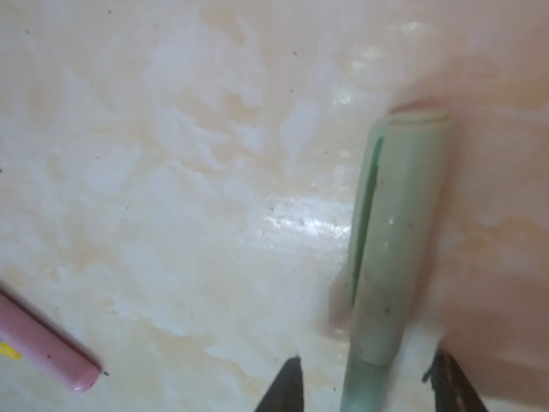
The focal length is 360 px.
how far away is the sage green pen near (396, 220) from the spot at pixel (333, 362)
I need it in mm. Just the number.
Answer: 57
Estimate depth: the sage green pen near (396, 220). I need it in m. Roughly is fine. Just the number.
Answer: 0.07
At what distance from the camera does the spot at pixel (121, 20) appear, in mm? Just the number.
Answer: 100
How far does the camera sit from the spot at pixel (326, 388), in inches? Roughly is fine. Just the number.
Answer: 5
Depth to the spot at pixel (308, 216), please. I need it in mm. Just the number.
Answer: 95
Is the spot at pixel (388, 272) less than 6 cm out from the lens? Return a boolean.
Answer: false
